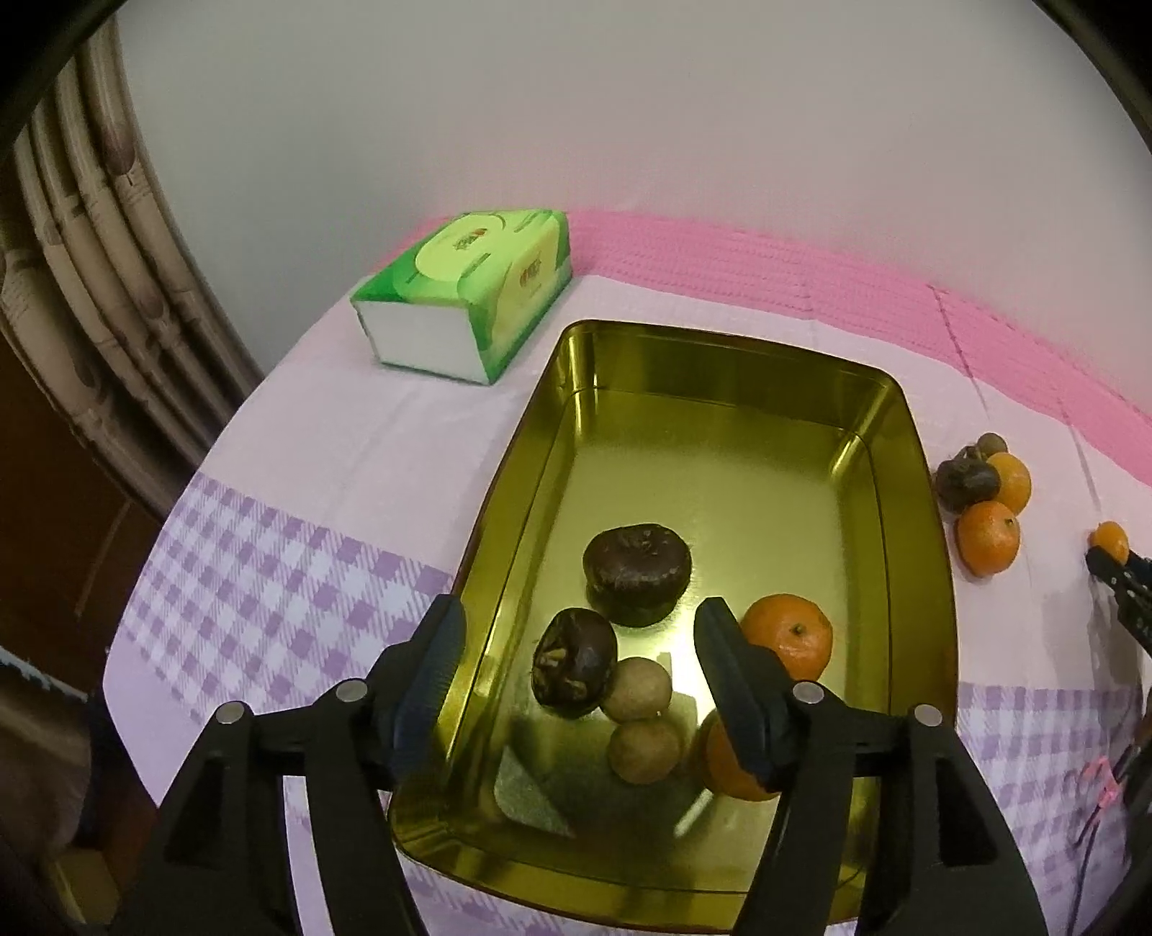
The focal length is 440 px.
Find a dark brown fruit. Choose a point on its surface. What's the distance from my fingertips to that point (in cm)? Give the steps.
Where the fingertips would meet: at (577, 602), depth ≈ 13.1 cm
Dark brown fruit: at (638, 570), depth ≈ 15.5 cm
Ahead = object depth - fingertip depth = 15.5 - 13.1 = 2.4 cm
Right of the fingertips ≈ 2.2 cm
Down from the fingertips ≈ -0.5 cm
Distance = sqrt(ahead^2 + right^2 + down^2) = sqrt(2.4^2 + 2.2^2 + (-0.5)^2) = 3.3 cm
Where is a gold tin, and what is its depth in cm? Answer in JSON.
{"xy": [782, 459], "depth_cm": 21.3}
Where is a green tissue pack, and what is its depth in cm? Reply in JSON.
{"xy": [458, 304], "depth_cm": 21.8}
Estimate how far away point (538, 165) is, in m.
0.372
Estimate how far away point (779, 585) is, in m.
0.177
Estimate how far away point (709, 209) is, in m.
0.363
